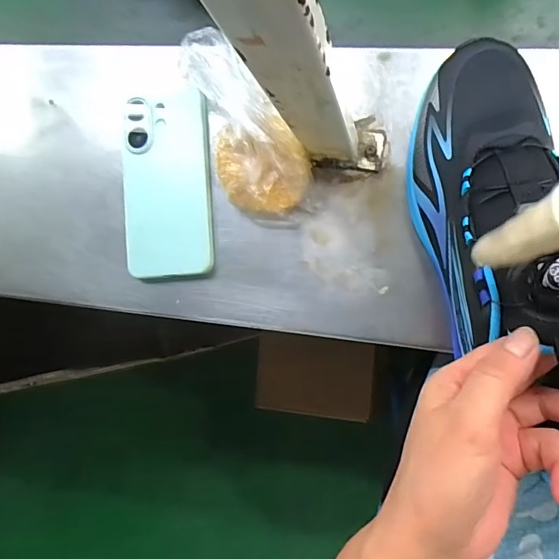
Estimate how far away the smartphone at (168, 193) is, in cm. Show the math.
Edge pixels: (163, 88), (171, 276)
True size across the line of sight ~ 16.4 cm
Size in the image = sqrt((171 - 163)**2 + (276 - 88)**2) = 188 px
Focal length ~ 460 px
Depth = focal length * true size / size in the image = 460 * 16.4 / 188 = 40.1 cm
